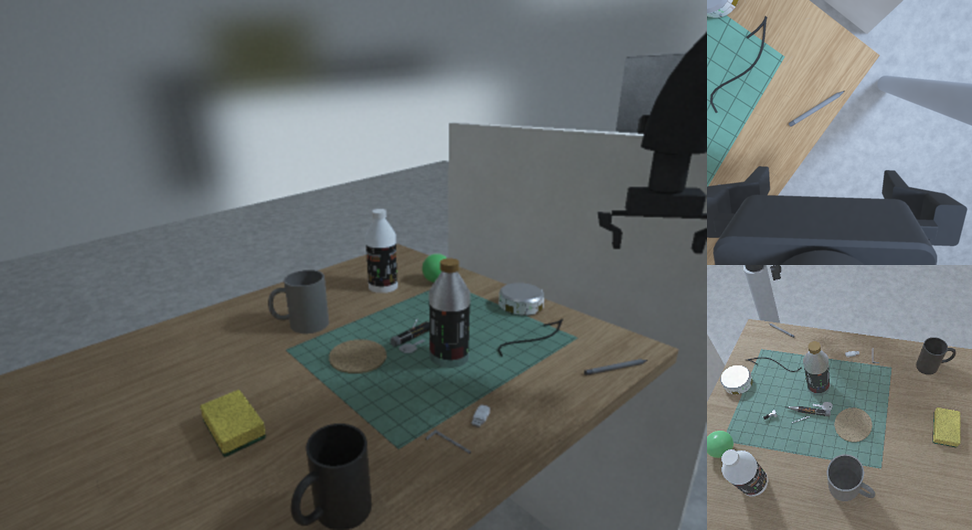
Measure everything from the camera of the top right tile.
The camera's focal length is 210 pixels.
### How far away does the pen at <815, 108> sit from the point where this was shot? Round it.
Estimated at 35 cm.

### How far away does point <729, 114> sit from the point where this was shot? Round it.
Estimated at 35 cm.

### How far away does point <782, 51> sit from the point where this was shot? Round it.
Estimated at 32 cm.

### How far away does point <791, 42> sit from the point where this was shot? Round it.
Estimated at 32 cm.

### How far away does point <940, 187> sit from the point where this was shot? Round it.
Estimated at 144 cm.

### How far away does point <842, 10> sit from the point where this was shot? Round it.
Estimated at 103 cm.

